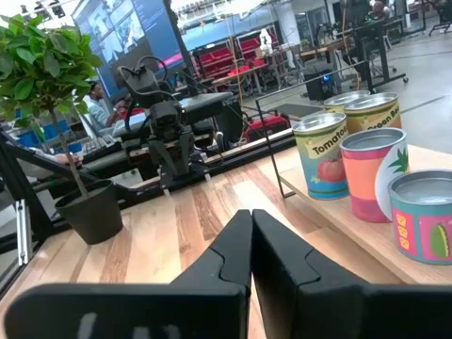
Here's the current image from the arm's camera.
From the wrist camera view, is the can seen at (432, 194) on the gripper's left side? no
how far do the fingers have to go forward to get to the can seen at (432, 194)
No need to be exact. About 14 centimetres along the axis.
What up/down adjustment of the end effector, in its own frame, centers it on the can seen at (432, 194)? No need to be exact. Move 5 centimetres down.
